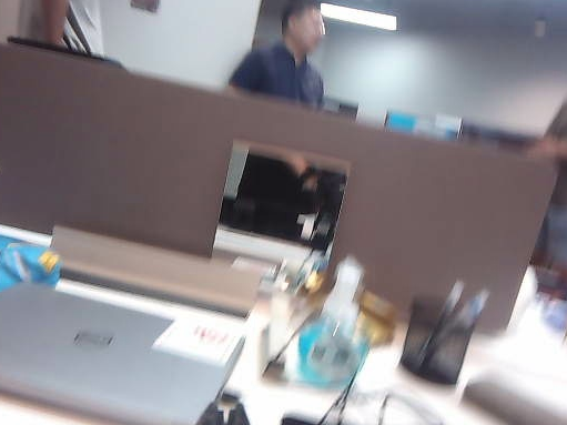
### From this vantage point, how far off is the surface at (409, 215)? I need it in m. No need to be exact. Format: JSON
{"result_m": 0.84}

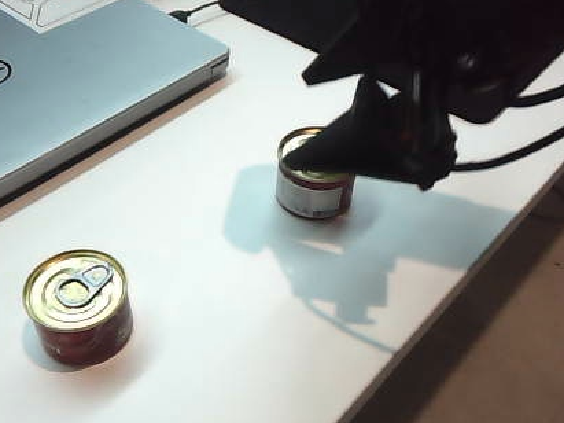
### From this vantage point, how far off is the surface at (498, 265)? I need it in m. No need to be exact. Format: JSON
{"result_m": 1.44}

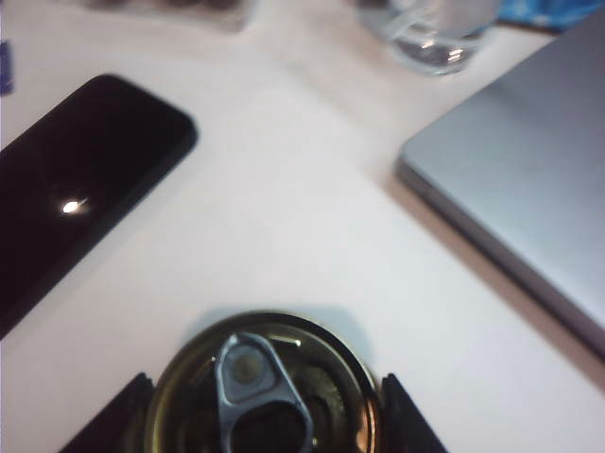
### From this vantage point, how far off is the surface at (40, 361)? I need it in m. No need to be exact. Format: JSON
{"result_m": 0.19}

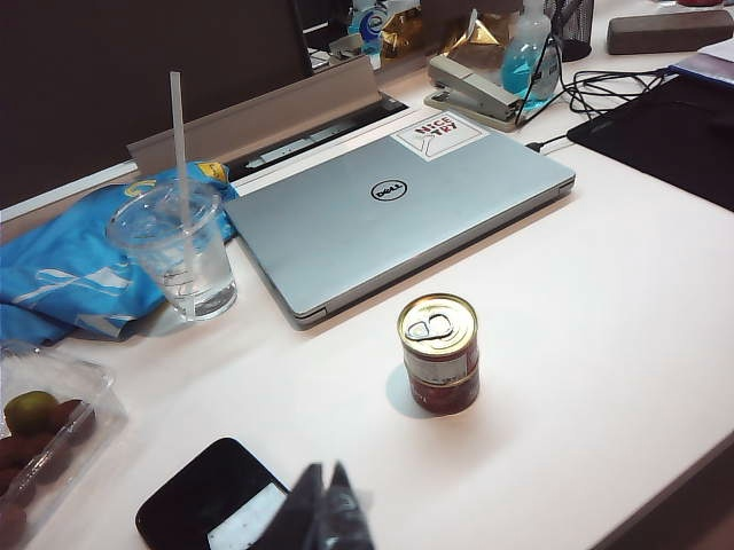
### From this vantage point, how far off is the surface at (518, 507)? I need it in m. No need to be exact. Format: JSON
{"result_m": 0.32}

